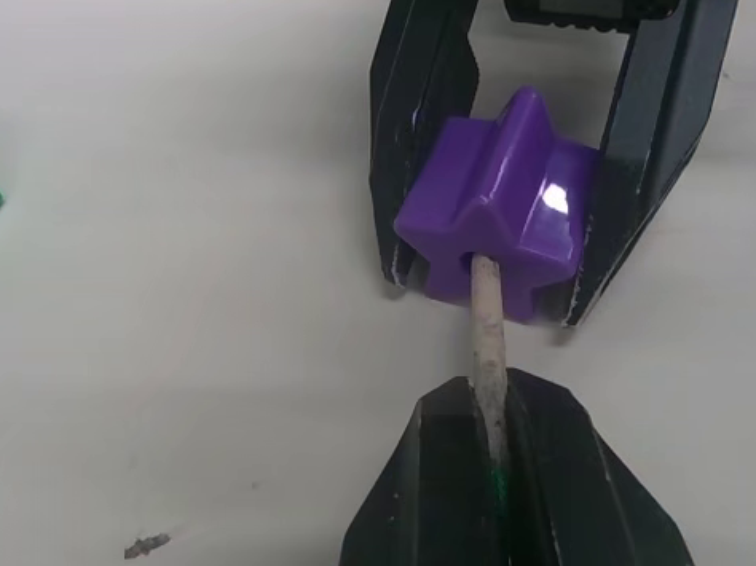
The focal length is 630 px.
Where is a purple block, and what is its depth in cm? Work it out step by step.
Location: (504, 204)
Endpoints: (427, 164), (582, 246)
Apparent span = sqrt((582 - 427)^2 + (246 - 164)^2) = 175 px
Actual span: about 3.3 cm
Depth = focal length * actual span / apparent span = 630 * 3.3 / 175 = 11.9 cm
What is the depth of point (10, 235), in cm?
14.8
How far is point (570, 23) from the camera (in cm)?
13.1
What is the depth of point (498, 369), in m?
0.091
